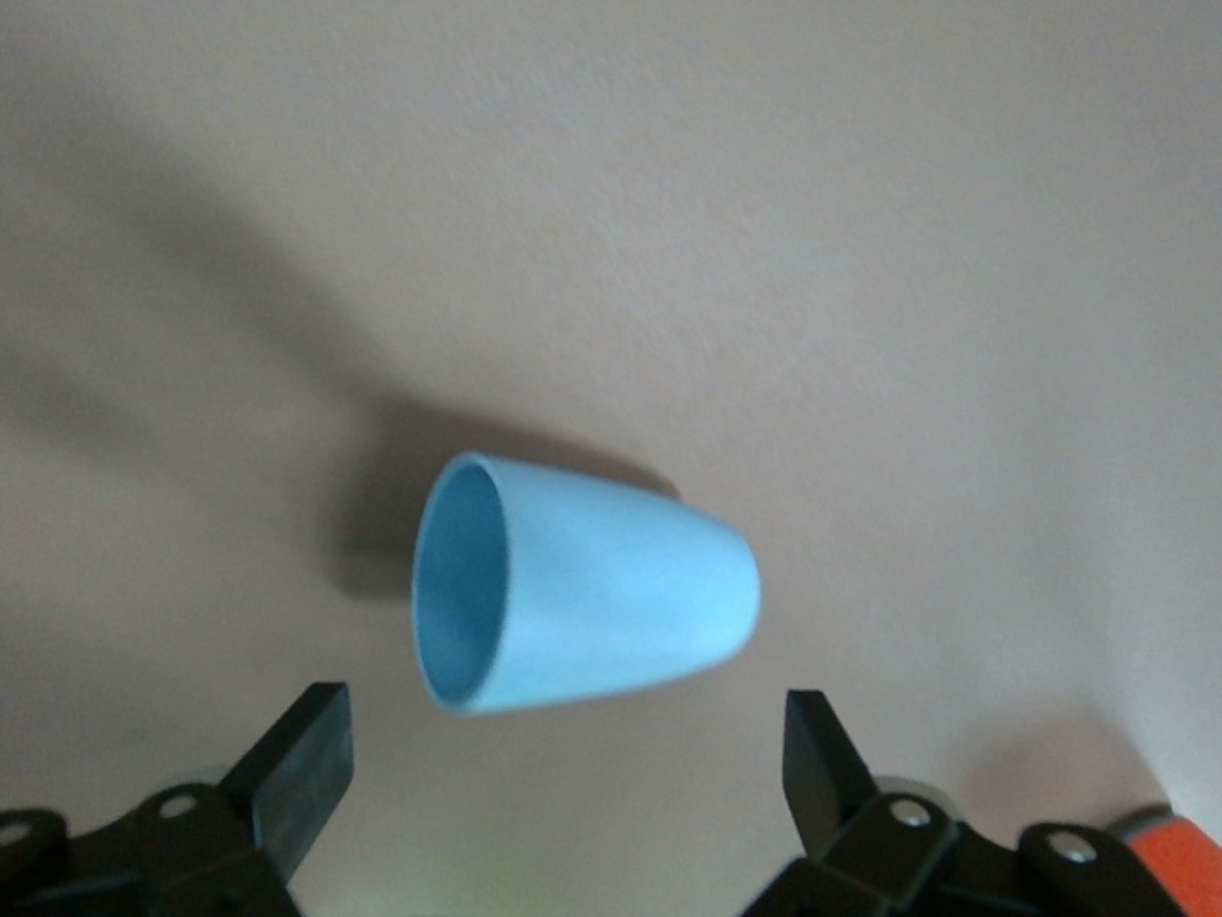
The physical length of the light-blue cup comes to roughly 12.2 centimeters.
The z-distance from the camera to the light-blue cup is 21.0 centimeters.
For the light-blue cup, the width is 7.0 centimeters.
